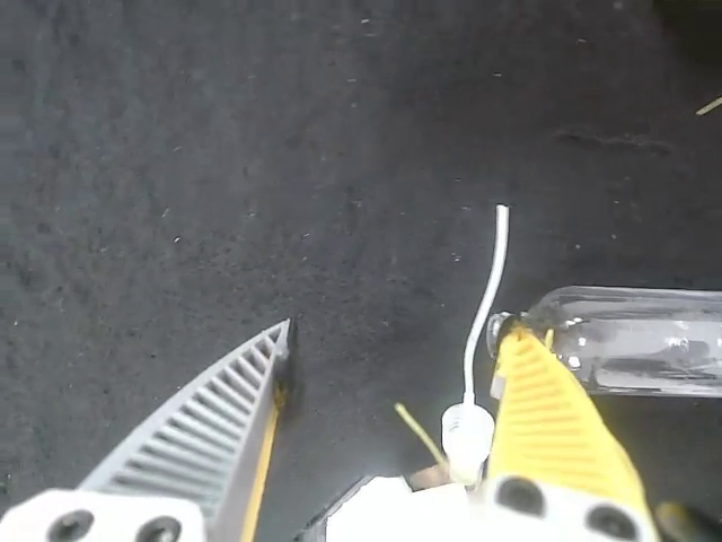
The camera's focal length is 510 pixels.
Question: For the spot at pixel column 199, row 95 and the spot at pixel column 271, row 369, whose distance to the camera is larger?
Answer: the spot at pixel column 199, row 95

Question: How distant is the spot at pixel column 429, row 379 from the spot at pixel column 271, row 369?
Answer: roughly 133 mm

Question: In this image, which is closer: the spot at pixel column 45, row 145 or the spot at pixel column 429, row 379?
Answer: the spot at pixel column 45, row 145

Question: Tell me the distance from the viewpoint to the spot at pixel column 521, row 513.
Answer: roughly 74 mm

